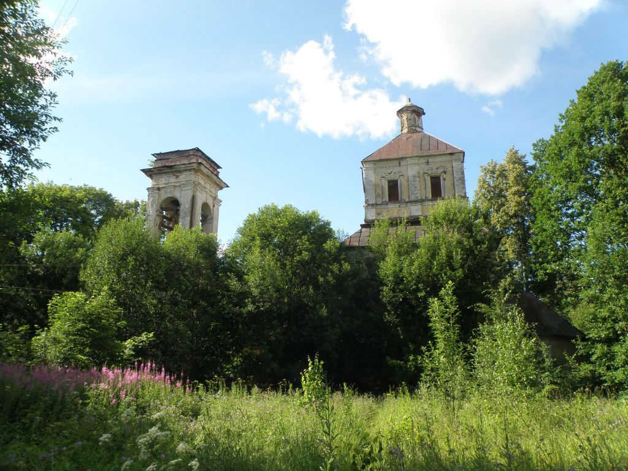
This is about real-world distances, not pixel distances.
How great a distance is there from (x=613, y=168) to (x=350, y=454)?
1946 centimetres

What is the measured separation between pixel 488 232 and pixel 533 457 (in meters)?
15.8

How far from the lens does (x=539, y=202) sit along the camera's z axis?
2136 cm

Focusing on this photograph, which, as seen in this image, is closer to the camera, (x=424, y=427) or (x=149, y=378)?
(x=424, y=427)

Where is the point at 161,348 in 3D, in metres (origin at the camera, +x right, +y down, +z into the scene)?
(-5.44, 4.02, 15.98)

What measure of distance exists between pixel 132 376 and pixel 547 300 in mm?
22537

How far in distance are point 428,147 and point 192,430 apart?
23.6 meters

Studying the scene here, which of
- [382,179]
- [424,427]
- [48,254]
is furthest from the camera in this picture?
[382,179]

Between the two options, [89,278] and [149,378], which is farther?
[89,278]

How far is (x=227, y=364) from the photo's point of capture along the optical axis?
55.7ft

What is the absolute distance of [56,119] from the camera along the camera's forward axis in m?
10.4

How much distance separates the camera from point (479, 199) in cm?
2742

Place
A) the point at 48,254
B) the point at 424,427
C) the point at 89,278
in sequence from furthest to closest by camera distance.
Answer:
the point at 48,254, the point at 89,278, the point at 424,427

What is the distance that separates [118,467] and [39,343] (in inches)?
277

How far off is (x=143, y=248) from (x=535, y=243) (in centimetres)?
1761

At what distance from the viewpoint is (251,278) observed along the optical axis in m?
18.1

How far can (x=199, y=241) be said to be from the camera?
726 inches

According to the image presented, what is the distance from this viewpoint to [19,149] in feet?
32.6

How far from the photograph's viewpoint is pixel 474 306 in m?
17.7

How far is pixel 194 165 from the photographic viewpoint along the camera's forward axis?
24016 millimetres

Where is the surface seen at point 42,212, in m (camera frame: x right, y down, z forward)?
(-6.73, -0.57, 11.09)

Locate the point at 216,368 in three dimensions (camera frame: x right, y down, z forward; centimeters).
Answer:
(-363, 496, 1672)

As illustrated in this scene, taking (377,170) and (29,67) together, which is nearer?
(29,67)
